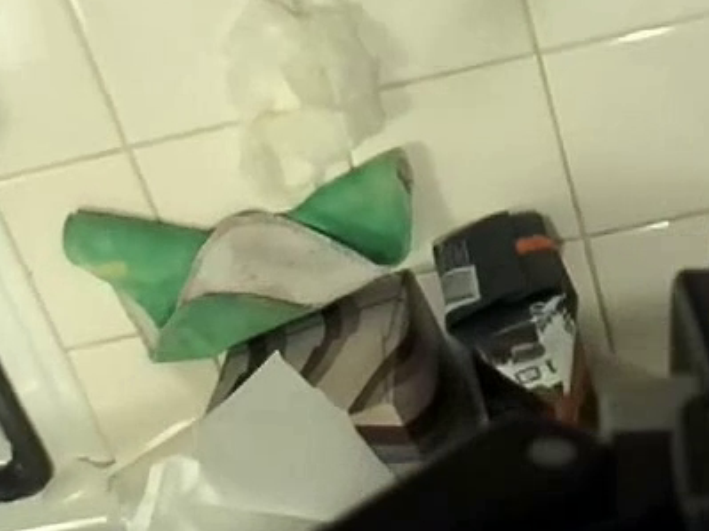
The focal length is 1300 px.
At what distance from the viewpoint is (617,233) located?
0.722 m

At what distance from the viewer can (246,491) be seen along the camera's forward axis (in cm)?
58.1

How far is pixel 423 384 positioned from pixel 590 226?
0.135 m

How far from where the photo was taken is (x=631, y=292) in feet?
2.430

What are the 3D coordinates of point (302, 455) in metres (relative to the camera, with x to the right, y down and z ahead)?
(-0.022, 0.087, 0.609)

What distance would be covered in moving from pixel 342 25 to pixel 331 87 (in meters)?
0.032

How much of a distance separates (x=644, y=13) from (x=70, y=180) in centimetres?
32.2

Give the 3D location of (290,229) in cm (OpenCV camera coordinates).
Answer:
(-3.3, -2.0, 71.9)

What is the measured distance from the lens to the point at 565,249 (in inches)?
28.76

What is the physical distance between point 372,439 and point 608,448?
0.515 meters

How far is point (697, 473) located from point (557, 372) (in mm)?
533

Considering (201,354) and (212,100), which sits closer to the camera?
(212,100)

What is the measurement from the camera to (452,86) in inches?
26.98

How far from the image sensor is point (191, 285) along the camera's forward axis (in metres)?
0.732

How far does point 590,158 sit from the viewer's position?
0.700 metres

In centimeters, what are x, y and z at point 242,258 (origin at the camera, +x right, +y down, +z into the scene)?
(-5.9, -0.4, 72.2)

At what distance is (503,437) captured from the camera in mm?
121

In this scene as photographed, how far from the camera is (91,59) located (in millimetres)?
694

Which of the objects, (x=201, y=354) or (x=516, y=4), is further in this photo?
(x=201, y=354)

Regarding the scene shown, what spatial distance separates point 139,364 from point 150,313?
0.045 metres
